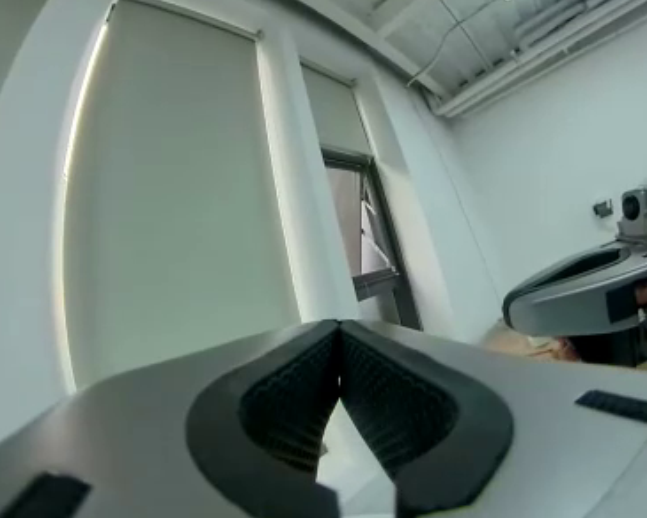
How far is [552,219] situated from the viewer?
1.973 m

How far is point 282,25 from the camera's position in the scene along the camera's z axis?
3.170 feet

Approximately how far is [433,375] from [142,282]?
2.546ft

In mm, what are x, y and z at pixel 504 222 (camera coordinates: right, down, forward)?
(1730, -282, 2255)

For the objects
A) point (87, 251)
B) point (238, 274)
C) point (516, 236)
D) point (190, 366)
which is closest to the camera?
point (190, 366)

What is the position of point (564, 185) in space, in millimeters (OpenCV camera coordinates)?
(2179, -551, 1842)

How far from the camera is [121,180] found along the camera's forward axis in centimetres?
63.7

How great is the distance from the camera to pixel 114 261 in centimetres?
61.3

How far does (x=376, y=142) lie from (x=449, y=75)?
141.1 centimetres

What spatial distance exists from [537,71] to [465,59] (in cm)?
75.4

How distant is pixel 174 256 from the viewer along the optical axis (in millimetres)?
729

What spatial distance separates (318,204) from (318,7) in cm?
112.7

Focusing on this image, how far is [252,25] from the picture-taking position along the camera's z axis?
3.170 feet

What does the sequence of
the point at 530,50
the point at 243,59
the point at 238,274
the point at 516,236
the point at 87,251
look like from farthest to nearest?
1. the point at 516,236
2. the point at 530,50
3. the point at 243,59
4. the point at 238,274
5. the point at 87,251

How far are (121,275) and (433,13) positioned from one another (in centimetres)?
227.4

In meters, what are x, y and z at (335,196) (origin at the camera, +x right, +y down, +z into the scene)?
(0.069, -0.350, 1.469)

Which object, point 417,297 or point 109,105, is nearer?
point 109,105

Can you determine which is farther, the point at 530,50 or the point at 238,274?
the point at 530,50

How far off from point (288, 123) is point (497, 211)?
226.2cm

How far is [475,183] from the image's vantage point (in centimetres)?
235.4

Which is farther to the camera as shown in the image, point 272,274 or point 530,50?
point 530,50

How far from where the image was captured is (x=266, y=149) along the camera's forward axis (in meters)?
1.007

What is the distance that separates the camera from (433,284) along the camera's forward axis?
1.477 m
